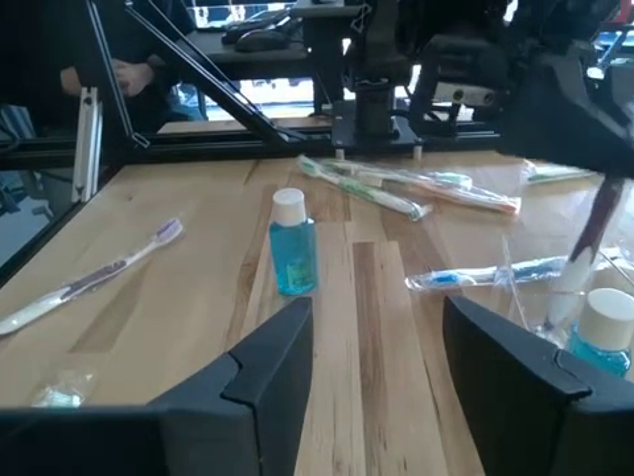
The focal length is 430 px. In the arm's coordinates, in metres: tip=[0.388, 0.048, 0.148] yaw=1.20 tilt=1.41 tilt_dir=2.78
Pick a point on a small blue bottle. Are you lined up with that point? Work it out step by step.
Small blue bottle: at (601, 329)
Going straight down, the gripper lands: below the image
Gap right in the image ≈ 0.101 m
Gap up in the image ≈ 0.061 m
Image right, in the arm's axes = (cos(yaw), sin(yaw)) = (cos(1.20), sin(1.20)) = (0.362, 0.932)
Image up, in the arm's axes = (-sin(yaw), cos(yaw)) = (-0.932, 0.362)
Move = gap right · image right + gap up · image up = 0.101 · (0.362, 0.932) + 0.061 · (-0.932, 0.362) = (-0.020, 0.116) m
Target = tip + move = (0.388, 0.048) + (-0.020, 0.116) = (0.368, 0.164) m
Length of the move = √((-0.020)² + 0.116²) = 0.118 m
Lined up (within 0.02 m)? 0.118 ≥ 0.02, so no
